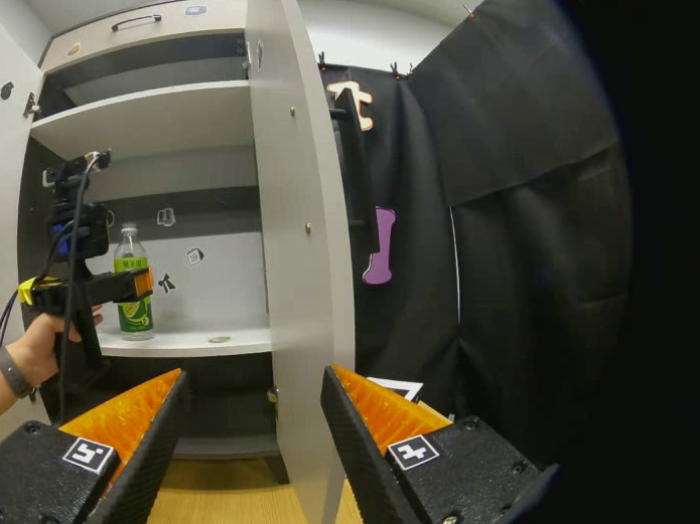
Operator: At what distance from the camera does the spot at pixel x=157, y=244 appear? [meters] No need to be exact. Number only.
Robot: 0.58
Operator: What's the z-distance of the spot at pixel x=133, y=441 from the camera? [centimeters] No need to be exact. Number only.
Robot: 6
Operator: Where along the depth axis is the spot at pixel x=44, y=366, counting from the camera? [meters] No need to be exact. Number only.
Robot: 0.17
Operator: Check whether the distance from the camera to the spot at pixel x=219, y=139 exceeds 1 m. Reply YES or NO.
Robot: NO.
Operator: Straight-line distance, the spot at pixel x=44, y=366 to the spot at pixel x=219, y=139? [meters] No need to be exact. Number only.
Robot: 0.60
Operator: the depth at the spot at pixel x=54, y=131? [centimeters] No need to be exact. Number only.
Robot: 30
